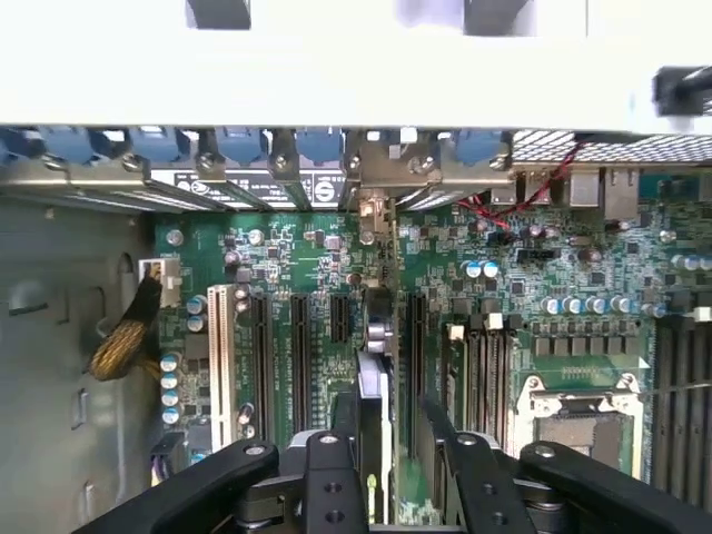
Please tell me whether point (x=59, y=227) or point (x=481, y=267) is farther from the camera. point (x=481, y=267)
Is the processor socket @ (x=579, y=405) less than 100 mm out from the lens? No.
depth check: point (x=427, y=160) beyond point (x=467, y=408)? No.
the depth at point (x=329, y=247), in millimeters? A rough figure will do. Digits only. 231
Are the camera and point (x=572, y=358) separated by more than 500 mm? No.
If I'm looking through this camera, how far away is point (x=178, y=338), in millimeters? A rough figure will do. Digits only. 229
What's the length of the vector from point (x=572, y=358) to the processor socket @ (x=579, y=405), in millimeters? A rough figure will do. Digits only. 27
